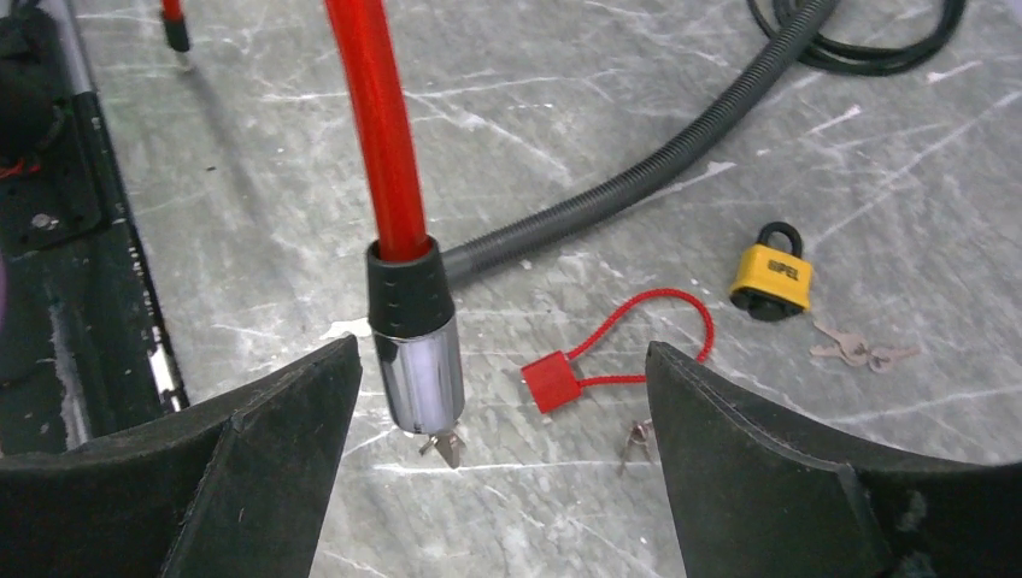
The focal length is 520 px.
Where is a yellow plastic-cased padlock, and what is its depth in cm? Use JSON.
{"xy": [775, 273], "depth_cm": 35.0}
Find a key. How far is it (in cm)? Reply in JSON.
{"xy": [885, 355], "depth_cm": 36.6}
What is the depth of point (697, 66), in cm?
41.3
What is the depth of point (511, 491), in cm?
35.0
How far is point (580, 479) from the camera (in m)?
0.351
